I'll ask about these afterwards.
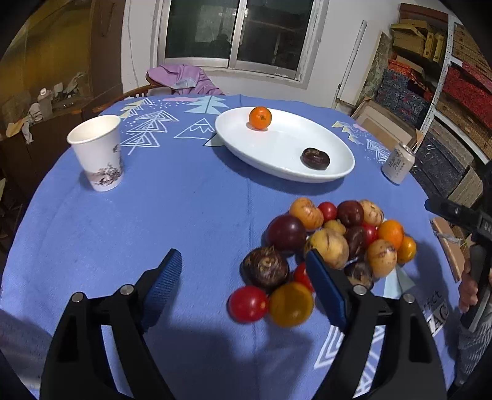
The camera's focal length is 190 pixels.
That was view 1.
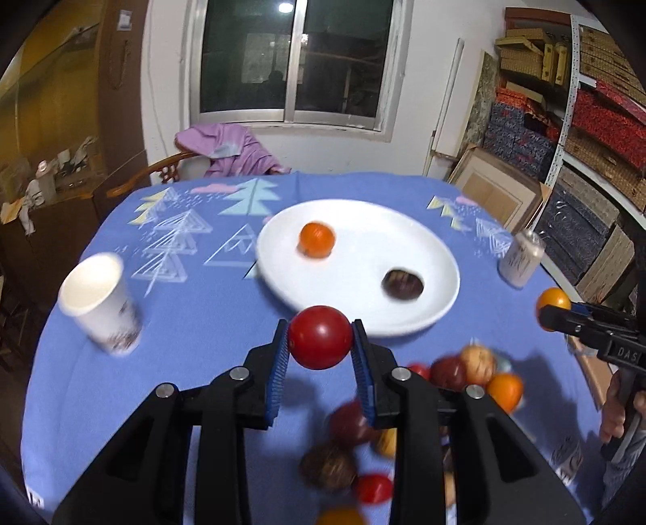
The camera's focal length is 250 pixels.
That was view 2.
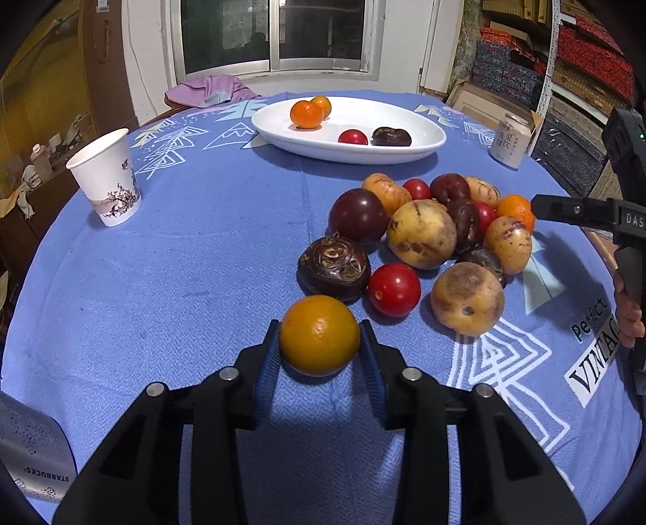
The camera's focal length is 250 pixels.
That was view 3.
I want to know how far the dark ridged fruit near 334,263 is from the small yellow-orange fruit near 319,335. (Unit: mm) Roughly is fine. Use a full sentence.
From the dark ridged fruit near 334,263 to the small yellow-orange fruit near 319,335 it is 51 mm.
